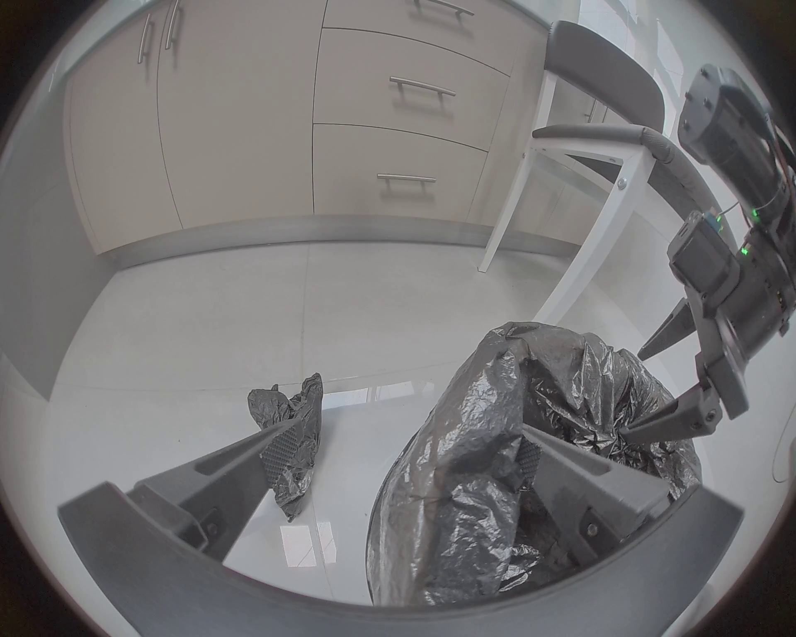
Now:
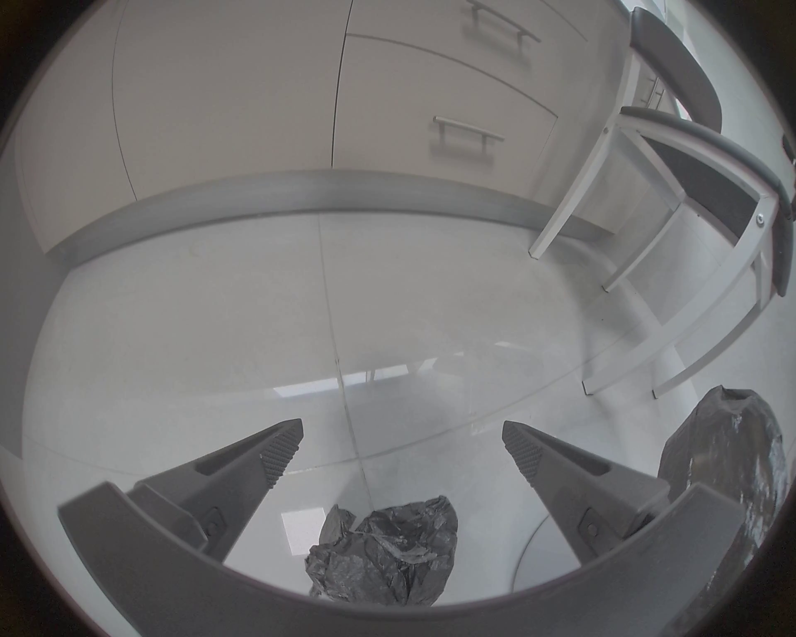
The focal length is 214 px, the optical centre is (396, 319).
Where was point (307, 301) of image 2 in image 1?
[291, 299]
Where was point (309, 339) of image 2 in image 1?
[289, 319]
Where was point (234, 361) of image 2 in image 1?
[244, 328]
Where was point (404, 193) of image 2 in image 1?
[370, 227]
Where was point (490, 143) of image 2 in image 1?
[428, 185]
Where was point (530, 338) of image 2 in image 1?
[450, 328]
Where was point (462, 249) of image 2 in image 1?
[411, 267]
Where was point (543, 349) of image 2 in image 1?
[460, 336]
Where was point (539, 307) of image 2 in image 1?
[469, 307]
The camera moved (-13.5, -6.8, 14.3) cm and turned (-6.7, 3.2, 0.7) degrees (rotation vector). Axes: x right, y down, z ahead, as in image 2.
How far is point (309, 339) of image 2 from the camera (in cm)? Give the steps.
Match in image 1: (289, 319)
Lens distortion: small
Corrected for the turn = (289, 319) rotated by (6.7, -3.2, -0.7) degrees = (273, 295)
Disparity in y = 295 - 339 = -44 px
Pixels from centre = 295 - 319 = -24 px
Depth = (focal length · move down - pixels from centre · move ahead) / disparity = (214 · (-6.8) - (-24) · 14.3) / (-44) = (-1455.2 - (-343.2)) / (-44) = -1112 / (-44) = 25.3 cm
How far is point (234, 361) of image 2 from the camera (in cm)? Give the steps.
Match in image 1: (244, 328)
Lens distortion: too large to triangulate
Depth by eye ≈ 20.7 cm
